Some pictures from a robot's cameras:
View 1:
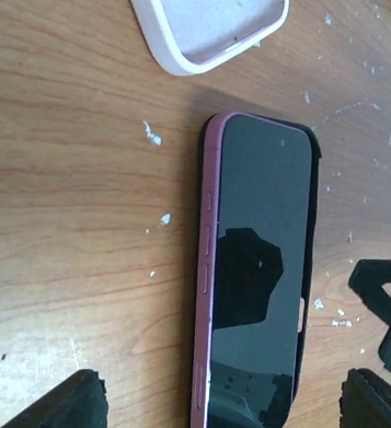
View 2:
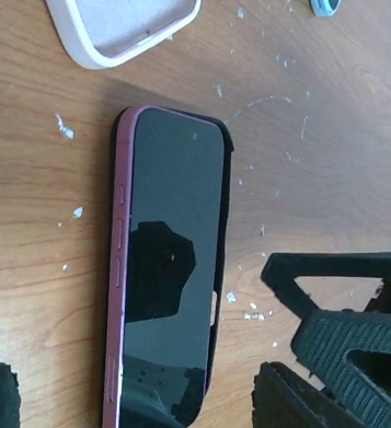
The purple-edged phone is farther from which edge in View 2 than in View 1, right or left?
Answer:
right
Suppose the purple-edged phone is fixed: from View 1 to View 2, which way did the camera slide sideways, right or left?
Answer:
right
